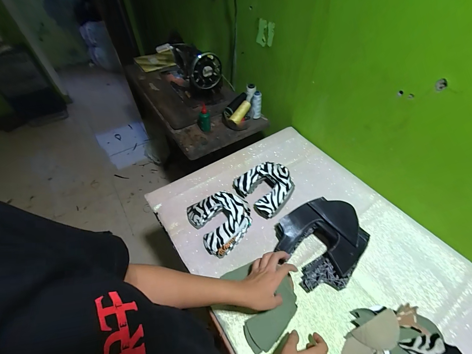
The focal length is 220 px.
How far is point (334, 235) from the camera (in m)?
0.485
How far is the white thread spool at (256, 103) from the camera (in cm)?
90.9
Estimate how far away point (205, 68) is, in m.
0.854
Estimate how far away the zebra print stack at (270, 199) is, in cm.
68.2
